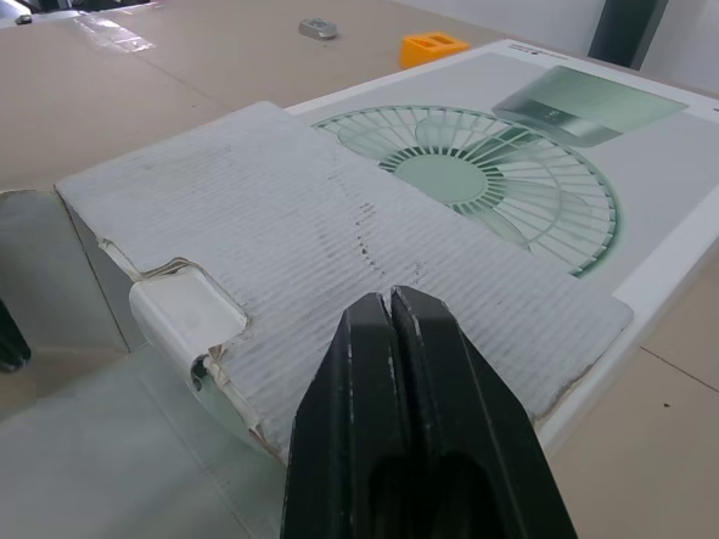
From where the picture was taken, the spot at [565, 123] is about 7.4 inches away.
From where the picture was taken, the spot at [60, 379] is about 7.2 inches away.
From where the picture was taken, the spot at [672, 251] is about 5.2 inches away.
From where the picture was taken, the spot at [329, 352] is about 3.3 inches away.
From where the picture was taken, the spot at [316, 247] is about 4.9 inches away.
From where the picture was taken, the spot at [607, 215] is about 5.6 inches away.
